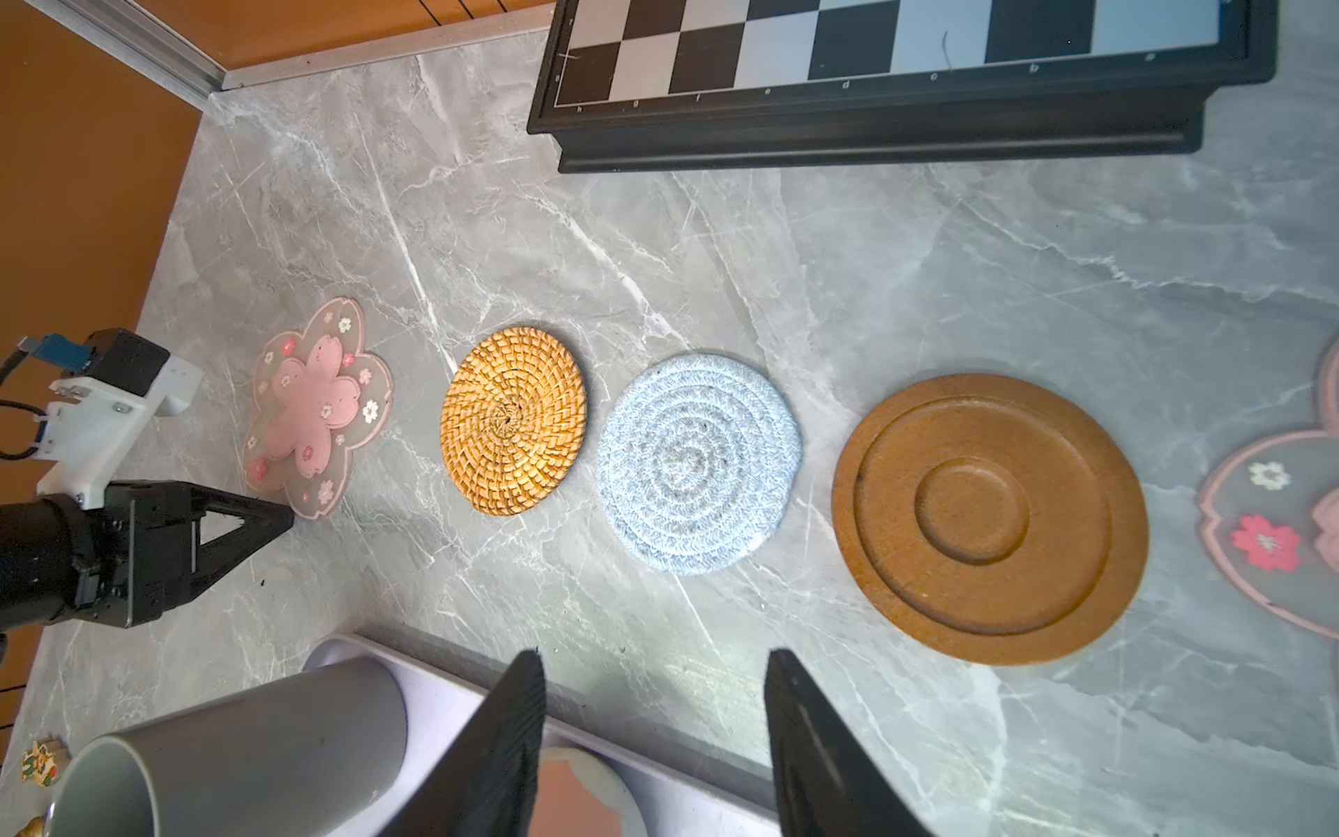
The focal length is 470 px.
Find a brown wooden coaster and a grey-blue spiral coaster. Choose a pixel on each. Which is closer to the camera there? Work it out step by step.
Brown wooden coaster: at (987, 501), depth: about 19.5 cm
Grey-blue spiral coaster: at (699, 443), depth: about 24.2 cm
Comparison: 19.5 < 24.2
Closer to the camera: brown wooden coaster
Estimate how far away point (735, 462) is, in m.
0.234
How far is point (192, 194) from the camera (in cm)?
47.6
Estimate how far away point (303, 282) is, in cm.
38.8
